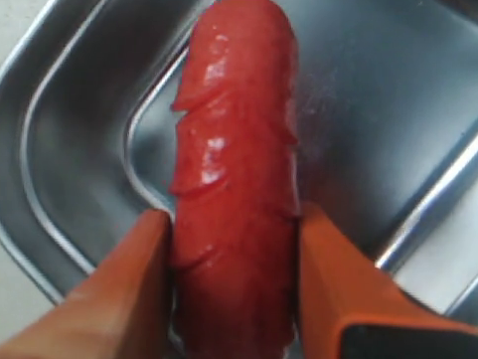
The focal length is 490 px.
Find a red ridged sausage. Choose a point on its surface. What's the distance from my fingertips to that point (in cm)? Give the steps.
Where the fingertips would meet: at (234, 249), depth ≈ 12.0 cm
Red ridged sausage: at (233, 259), depth ≈ 9.8 cm
Ahead = object depth - fingertip depth = 9.8 - 12.0 = -2.2 cm
Right of the fingertips ≈ -0.1 cm
Down from the fingertips ≈ -0.4 cm
Straight-line distance = √(ahead² + right² + down²) = √((-2.2)² + (-0.1)² + (-0.4)²) = 2.2 cm
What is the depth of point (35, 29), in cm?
14.1
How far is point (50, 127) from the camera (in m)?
0.160
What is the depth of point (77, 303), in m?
0.077
